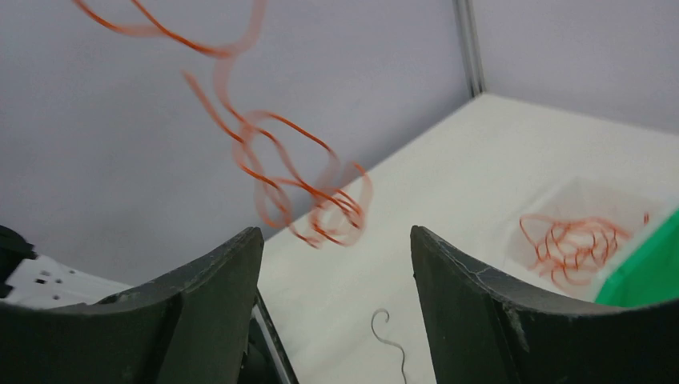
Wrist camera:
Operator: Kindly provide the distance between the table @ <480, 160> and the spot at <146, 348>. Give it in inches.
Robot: 27.6 in
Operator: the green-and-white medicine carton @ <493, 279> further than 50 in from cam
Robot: This photo doesn't show any green-and-white medicine carton.
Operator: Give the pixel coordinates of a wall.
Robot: <121, 120>
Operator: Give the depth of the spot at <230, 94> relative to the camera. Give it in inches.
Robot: 25.1 in
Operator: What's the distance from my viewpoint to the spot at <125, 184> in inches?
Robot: 24.3 in
